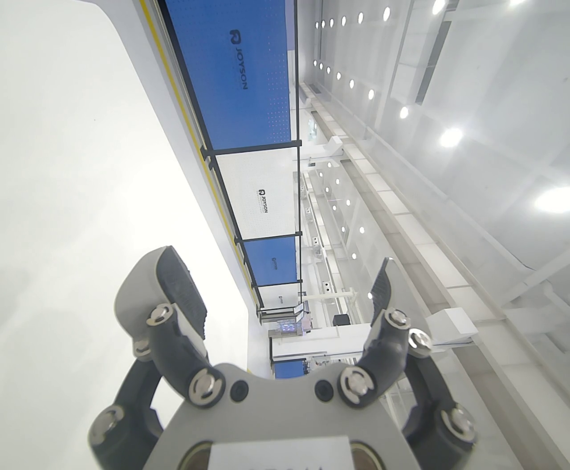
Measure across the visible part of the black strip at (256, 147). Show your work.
Actual size ≈ 101.1 cm
Opposite edges: (206, 153), (301, 143)
Size in the image = √((301 − 206)² + (153 − 143)²) = 96 px
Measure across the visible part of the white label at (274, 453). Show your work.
Actual size ≈ 3.5 cm
Opposite edges: (210, 453), (350, 453)
Size in the image = 350 − 210 = 140 px
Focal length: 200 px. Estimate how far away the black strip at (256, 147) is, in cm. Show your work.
Distance = focal length × actual size ÷ size in the image = 200 × 101.1 ÷ 96 = 210.6 cm
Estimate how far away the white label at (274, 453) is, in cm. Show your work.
Distance = focal length × actual size ÷ size in the image = 200 × 3.5 ÷ 140 = 5.0 cm
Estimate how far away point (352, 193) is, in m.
5.350
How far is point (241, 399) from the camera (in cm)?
6.1
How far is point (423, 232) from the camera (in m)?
3.653
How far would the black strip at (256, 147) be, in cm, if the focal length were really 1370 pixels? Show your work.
Distance = focal length × actual size ÷ size in the image = 1370 × 101.1 ÷ 96 = 1442.8 cm
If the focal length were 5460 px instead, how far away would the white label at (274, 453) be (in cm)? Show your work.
Distance = focal length × actual size ÷ size in the image = 5460 × 3.5 ÷ 140 = 136.5 cm
